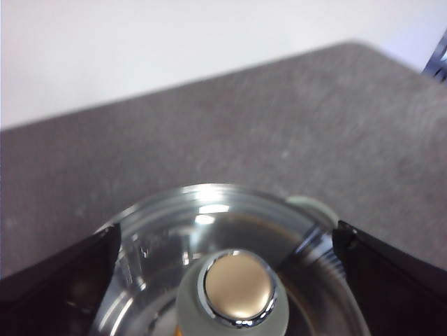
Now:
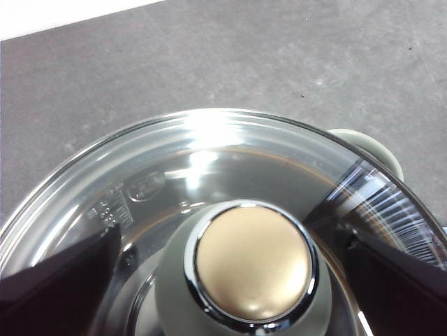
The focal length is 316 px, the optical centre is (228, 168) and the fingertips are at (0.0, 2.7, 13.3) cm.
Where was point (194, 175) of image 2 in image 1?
[194, 233]
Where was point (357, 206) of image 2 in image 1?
[318, 258]
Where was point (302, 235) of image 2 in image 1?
[268, 272]
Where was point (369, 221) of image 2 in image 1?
[326, 271]
